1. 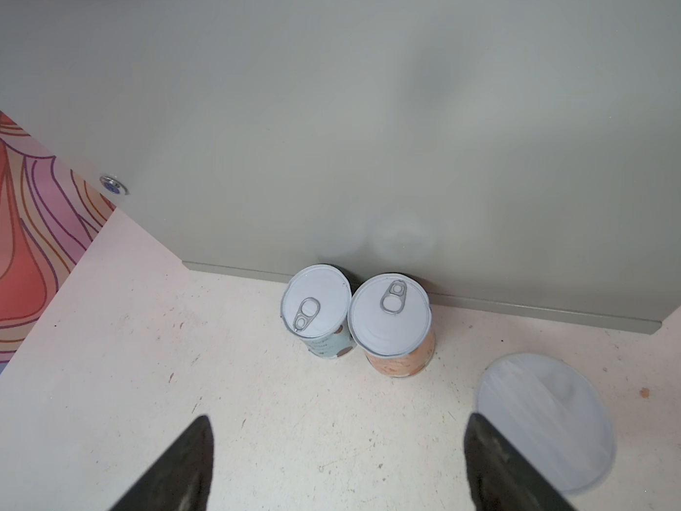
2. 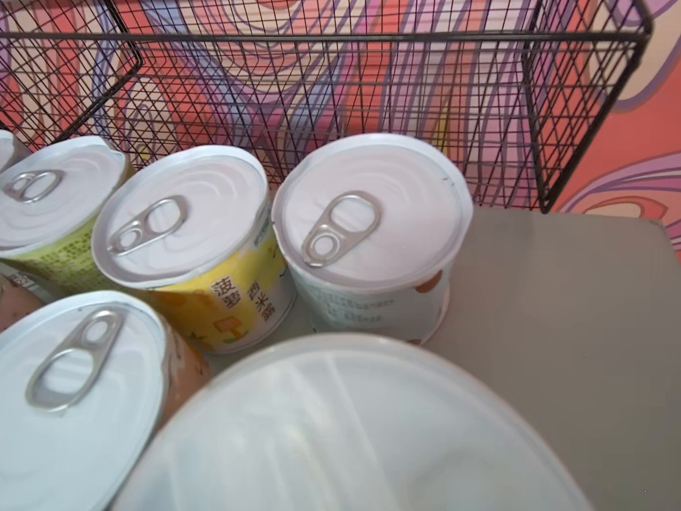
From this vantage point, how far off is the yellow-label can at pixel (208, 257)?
12.3 cm
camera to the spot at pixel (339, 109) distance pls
37.4 cm
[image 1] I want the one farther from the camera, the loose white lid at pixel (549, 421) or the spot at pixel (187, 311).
the spot at pixel (187, 311)
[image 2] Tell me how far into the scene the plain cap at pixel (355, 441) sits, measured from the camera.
7.4 cm
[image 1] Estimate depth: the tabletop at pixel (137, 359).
43.6 cm
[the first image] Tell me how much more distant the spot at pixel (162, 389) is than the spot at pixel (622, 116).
25.5 cm
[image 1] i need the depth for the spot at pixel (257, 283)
43.9 cm
